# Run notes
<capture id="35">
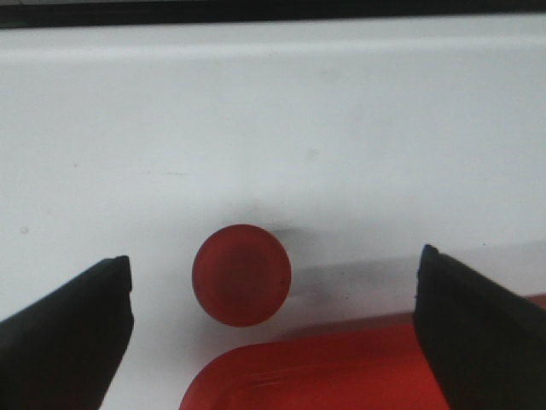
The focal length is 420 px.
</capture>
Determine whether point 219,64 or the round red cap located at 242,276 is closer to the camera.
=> the round red cap located at 242,276
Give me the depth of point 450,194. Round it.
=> about 0.26 m
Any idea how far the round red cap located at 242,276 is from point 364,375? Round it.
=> about 0.11 m
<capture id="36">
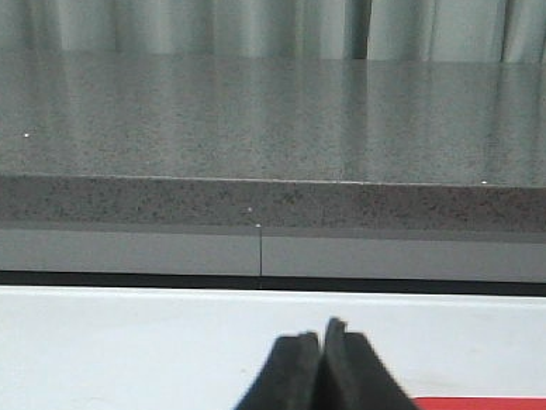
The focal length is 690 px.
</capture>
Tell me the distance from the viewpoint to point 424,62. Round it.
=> about 1.10 m
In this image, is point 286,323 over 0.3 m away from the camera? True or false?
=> true
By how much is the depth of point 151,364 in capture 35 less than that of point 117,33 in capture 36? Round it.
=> 0.94 m
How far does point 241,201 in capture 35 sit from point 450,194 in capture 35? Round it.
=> about 0.13 m
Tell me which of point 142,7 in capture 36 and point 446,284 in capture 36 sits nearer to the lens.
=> point 446,284 in capture 36
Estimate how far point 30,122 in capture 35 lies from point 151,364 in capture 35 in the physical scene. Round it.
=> about 0.15 m
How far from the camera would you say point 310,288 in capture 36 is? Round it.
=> about 0.58 m
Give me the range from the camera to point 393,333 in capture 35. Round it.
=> about 0.20 m
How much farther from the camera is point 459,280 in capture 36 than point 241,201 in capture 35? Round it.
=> 0.33 m
